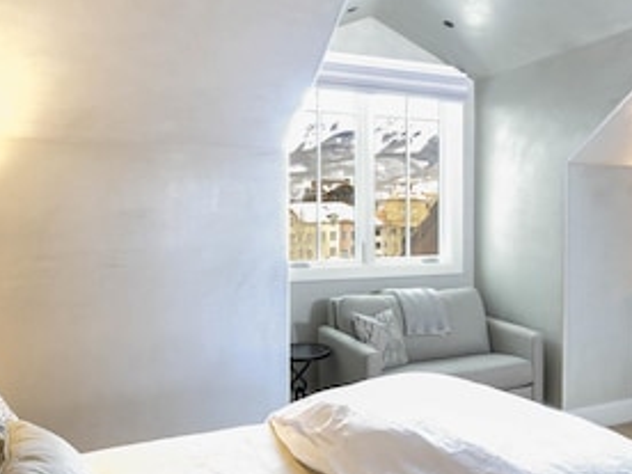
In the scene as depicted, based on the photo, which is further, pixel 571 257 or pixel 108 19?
pixel 571 257

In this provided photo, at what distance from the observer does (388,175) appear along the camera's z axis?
15.7ft

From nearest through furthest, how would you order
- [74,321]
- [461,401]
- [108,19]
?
1. [461,401]
2. [108,19]
3. [74,321]

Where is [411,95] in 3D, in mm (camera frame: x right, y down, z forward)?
(643, -930, 4485)

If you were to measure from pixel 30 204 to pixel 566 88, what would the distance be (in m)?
2.79

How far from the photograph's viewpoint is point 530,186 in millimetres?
4176

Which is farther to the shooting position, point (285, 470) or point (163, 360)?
point (163, 360)

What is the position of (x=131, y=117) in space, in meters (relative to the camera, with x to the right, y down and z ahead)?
(-0.74, -0.50, 3.15)

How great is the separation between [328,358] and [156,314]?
1173 millimetres

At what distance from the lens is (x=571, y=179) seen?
3.85 m

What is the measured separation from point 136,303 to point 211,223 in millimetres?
486

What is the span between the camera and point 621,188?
3923mm

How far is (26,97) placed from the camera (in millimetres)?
2962

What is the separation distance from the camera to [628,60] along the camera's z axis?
11.0ft

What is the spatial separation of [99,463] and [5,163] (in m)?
1.56

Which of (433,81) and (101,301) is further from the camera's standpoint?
(433,81)

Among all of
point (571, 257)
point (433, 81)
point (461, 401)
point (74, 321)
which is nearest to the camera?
point (461, 401)

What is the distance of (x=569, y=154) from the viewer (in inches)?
150

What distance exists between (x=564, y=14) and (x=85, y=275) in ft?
8.82

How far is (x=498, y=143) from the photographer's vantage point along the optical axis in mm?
4513

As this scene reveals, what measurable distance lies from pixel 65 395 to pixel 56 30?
1.51 metres

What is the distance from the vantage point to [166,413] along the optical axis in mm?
3365

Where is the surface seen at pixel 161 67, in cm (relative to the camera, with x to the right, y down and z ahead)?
(-58, -67, 292)
